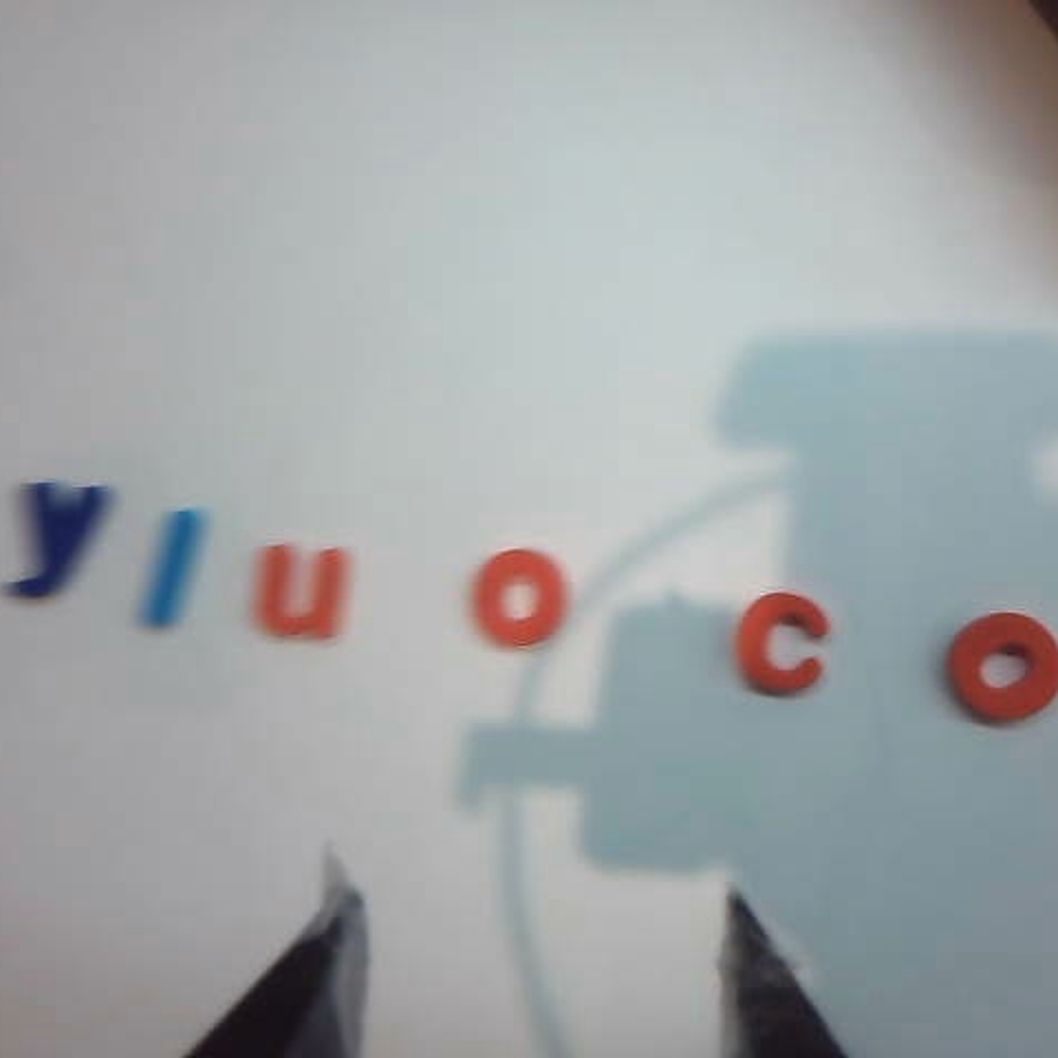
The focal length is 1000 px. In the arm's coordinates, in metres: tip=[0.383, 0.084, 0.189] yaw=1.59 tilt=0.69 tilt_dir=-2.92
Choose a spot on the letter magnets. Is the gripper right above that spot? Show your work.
Letter magnets: pixel (523, 596)
Where the gripper would land: (704, 751)
Offset right in the image ≈ -0.047 m
Offset up in the image ≈ 0.038 m
Image right, in the arm's axes = (cos(yaw), sin(yaw)) = (cos(1.59), sin(1.59)) = (-0.019, 1.000)
Image up, in the arm's axes = (-sin(yaw), cos(yaw)) = (-1.000, -0.019)
Move = offset right × image right + offset up × image up = -0.047 × (-0.019, 1.000) + 0.038 × (-1.000, -0.019) = (-0.037, -0.048) m
New position = tip + move = (0.383, 0.084) + (-0.037, -0.048) = (0.346, 0.036) m
Length of the move = √((-0.037)² + (-0.048)²) = 0.061 m
Lined up (within 0.02 m)? 0.061 ≥ 0.02, so no
